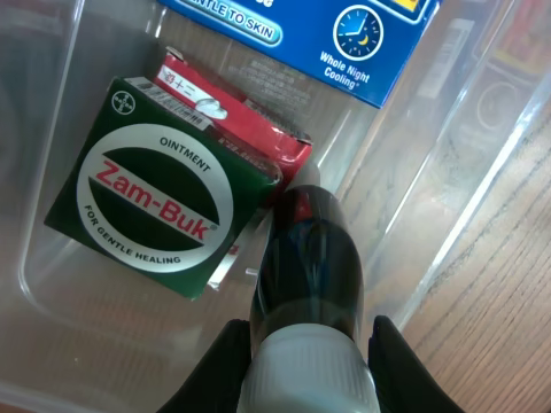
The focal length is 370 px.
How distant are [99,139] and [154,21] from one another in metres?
0.078

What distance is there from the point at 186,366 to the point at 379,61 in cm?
20.9

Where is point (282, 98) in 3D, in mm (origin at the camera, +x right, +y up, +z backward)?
(4, 54, -185)

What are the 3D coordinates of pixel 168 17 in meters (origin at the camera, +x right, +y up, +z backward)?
(-0.049, 0.086, -0.173)

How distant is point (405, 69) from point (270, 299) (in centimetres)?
14.2

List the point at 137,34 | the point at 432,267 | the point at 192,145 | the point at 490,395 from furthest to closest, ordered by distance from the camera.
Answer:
the point at 490,395
the point at 432,267
the point at 137,34
the point at 192,145

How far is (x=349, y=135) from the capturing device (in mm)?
192

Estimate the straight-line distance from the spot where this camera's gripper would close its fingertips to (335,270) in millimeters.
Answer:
21

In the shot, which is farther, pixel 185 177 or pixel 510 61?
pixel 510 61

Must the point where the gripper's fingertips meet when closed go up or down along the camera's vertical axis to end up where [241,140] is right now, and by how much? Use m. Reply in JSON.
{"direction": "up", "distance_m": 0.060}

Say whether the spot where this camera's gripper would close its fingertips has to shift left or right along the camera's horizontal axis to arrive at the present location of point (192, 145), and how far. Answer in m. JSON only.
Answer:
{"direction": "left", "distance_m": 0.033}

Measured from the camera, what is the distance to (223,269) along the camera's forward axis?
0.487 feet

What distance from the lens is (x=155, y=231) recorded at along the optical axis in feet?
0.453

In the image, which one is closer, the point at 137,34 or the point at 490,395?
the point at 137,34

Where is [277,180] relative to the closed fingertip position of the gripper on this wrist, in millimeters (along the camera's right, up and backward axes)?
(-4, 44, -44)

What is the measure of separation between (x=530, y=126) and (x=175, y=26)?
0.619ft

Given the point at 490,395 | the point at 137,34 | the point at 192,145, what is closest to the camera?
the point at 192,145

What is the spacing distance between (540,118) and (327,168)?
0.384ft

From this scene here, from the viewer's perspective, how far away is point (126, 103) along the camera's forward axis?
0.125 meters

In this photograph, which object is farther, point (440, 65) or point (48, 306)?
point (48, 306)

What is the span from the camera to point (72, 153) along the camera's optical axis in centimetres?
19.4

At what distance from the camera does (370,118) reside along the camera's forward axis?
0.189 m

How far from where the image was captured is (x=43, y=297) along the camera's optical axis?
22.1cm

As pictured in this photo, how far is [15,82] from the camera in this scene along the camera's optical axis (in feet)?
0.600

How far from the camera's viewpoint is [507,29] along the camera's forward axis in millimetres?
176

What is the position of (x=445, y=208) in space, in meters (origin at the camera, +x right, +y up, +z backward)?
(0.097, -0.001, -0.206)

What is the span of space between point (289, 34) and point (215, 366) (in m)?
0.124
